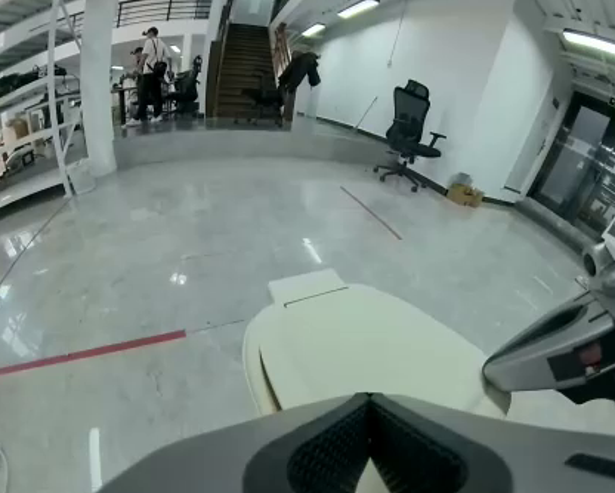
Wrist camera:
**Locate a black office chair with one point.**
x=408, y=133

